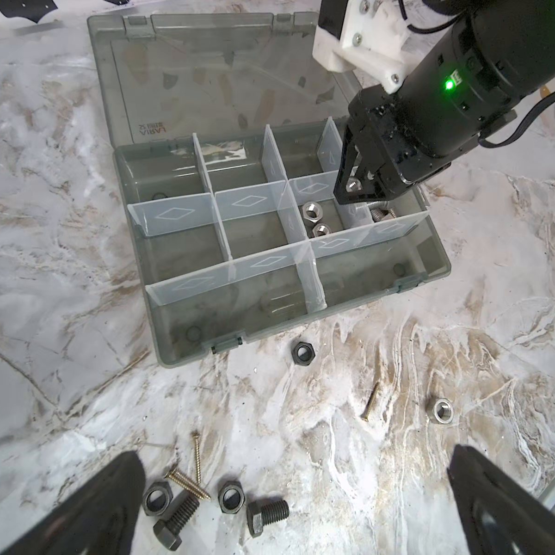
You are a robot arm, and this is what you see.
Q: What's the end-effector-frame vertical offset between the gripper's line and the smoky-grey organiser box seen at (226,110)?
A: Up 4.0 inches.
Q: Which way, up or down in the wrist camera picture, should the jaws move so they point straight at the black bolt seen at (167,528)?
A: Down.
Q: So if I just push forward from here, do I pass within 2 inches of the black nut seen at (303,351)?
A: No.
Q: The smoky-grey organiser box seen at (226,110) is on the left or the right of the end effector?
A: Left.
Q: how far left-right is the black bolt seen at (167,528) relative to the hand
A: Left 4.0 inches.
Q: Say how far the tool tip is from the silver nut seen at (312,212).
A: Approximately 12.0 inches.
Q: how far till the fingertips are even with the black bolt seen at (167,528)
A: Approximately 3.2 inches.
